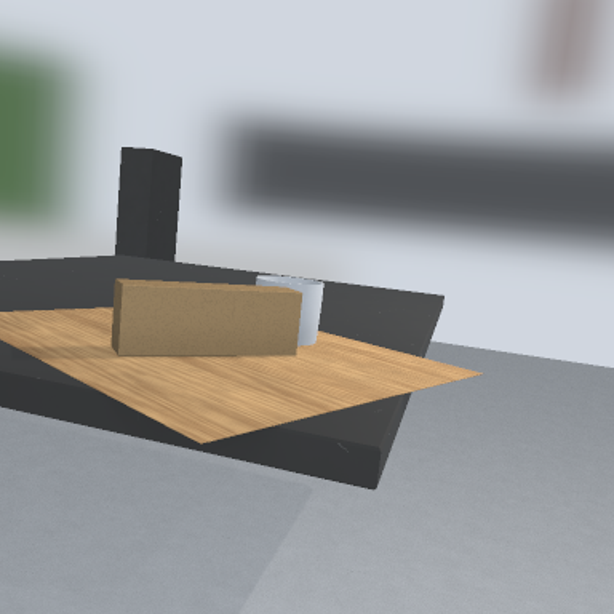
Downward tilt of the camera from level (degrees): 8
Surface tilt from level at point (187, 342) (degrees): 90
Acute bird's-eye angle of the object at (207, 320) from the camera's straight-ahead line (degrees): 62
